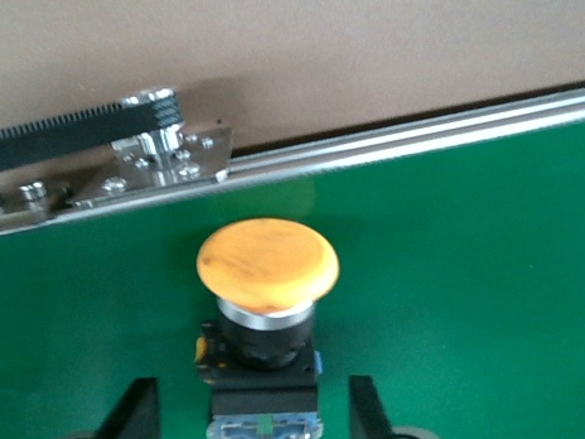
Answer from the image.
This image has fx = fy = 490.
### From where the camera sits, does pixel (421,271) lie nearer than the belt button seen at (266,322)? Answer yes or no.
No.

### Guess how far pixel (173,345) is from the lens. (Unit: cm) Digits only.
17.1

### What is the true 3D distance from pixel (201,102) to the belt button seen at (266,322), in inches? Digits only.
4.3

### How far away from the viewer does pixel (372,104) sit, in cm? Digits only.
21.6

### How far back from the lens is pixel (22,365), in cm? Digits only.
16.9

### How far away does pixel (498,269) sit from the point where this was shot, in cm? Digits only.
17.1

